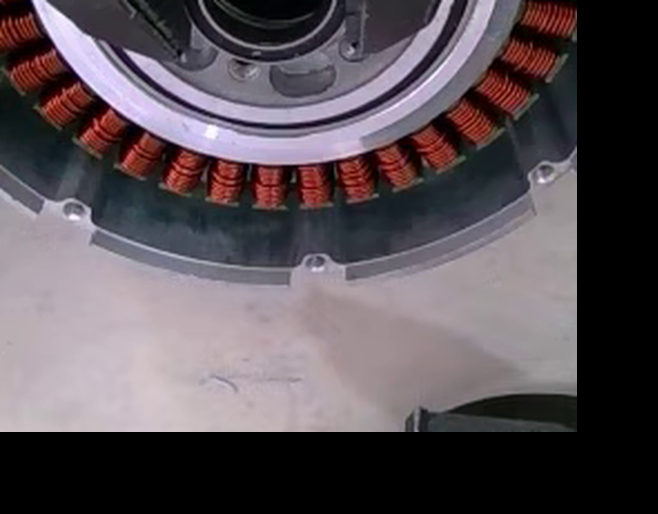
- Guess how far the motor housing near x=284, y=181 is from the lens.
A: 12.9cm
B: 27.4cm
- A
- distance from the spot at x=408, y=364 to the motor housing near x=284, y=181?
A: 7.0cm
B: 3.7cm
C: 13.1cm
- A
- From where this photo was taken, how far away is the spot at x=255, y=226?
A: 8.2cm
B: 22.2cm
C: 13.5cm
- C
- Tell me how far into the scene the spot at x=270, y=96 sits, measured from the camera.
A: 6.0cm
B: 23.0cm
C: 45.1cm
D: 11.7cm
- D
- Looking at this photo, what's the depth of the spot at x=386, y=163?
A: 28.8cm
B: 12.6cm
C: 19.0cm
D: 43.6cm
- B
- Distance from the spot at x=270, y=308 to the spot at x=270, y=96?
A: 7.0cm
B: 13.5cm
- A
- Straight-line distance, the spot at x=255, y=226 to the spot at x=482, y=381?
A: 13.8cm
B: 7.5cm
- B
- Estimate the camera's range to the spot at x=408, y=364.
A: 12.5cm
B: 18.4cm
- B
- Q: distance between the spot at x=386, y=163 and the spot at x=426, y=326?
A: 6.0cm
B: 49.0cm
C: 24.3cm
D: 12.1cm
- A
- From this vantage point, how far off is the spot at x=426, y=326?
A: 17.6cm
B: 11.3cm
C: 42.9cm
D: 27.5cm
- A
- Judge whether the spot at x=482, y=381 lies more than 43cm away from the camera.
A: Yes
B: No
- B
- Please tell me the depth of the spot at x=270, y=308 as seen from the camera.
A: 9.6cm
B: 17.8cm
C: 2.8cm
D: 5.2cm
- B
